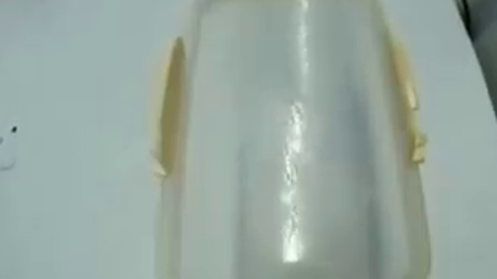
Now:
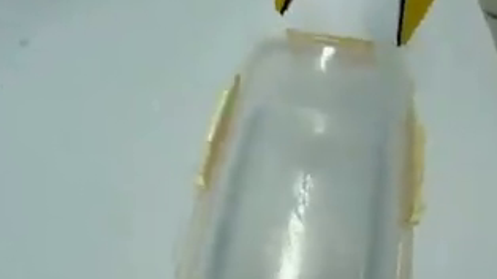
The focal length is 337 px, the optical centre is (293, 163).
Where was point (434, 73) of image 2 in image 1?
out of view
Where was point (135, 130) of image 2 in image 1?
[170, 40]
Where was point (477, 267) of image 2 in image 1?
[427, 71]
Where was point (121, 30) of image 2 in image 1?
out of view
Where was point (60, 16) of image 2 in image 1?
out of view
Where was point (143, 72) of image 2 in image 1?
[164, 7]
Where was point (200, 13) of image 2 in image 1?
out of view
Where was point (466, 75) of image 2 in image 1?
out of view
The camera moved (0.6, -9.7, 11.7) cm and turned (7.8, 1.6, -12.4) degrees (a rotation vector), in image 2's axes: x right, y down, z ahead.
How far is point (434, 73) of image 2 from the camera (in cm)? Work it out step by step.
In image 1: out of view, so can't triangulate
Estimated depth ≈ 30.6 cm
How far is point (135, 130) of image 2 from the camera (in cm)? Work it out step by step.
In image 1: (170, 40)
Lens distortion: too large to triangulate
Estimated depth ≈ 26.0 cm
